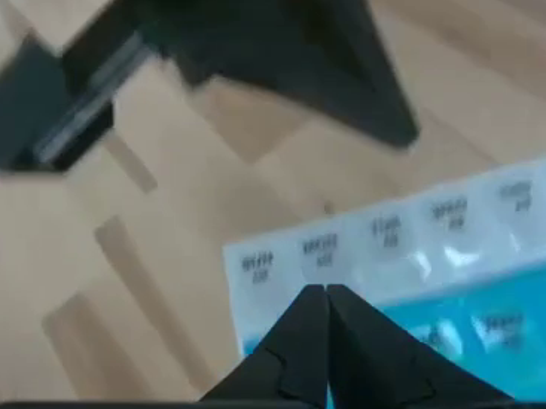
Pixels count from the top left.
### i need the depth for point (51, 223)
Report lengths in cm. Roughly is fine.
I'd estimate 27 cm.

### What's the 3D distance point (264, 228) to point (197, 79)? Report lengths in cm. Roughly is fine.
Looks like 9 cm.

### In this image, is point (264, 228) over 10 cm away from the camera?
yes

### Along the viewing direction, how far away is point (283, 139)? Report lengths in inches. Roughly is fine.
Roughly 10 in from the viewpoint.

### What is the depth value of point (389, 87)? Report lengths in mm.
Point (389, 87) sits about 155 mm away.

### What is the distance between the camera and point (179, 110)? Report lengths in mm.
About 291 mm from the camera.

